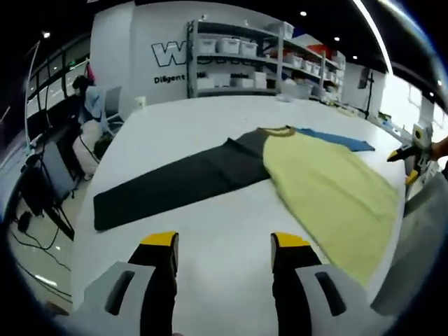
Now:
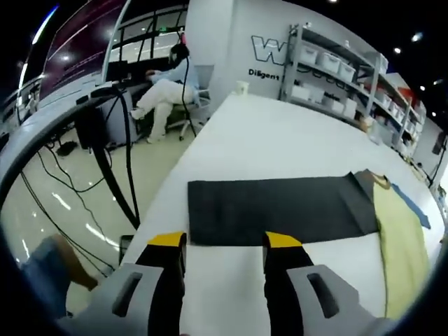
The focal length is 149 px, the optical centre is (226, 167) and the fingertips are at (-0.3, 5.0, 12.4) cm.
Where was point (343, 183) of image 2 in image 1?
[219, 151]
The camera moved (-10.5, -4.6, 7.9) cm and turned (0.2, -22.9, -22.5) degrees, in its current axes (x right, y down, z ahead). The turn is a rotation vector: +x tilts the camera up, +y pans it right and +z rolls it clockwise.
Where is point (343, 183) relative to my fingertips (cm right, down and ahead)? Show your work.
In image 1: (219, 151)
Lens distortion: too large to triangulate
Depth by eye ≈ 23.6 cm
Right of the camera ≈ 24.0 cm
Down from the camera ≈ 3.2 cm
From the fingertips = (right, down, depth) − fingertips = (24.0, 3.2, 23.6) − (-0.3, 5.0, 12.4) = (24.3, -1.8, 11.2) cm
Between the fingers? no
